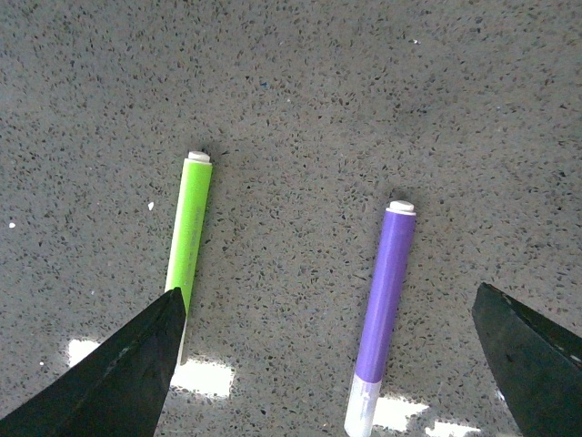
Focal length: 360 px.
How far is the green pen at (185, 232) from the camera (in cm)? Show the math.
Real size ≈ 1.4 cm
Edge pixels: (173, 231), (200, 235)
Apparent size = √((200 - 173)² + (235 - 231)²) = 27 px
Distance = focal length × real size / apparent size = 360 × 1.4 / 27 = 18.7 cm
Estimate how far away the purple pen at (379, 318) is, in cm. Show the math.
Real size ≈ 1.5 cm
Edge pixels: (366, 316), (394, 322)
Apparent size = √((394 - 366)² + (322 - 316)²) = 29 px
Distance = focal length × real size / apparent size = 360 × 1.5 / 29 = 18.6 cm
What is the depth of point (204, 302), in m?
0.207
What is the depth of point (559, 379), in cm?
7.2
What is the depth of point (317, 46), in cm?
18.9
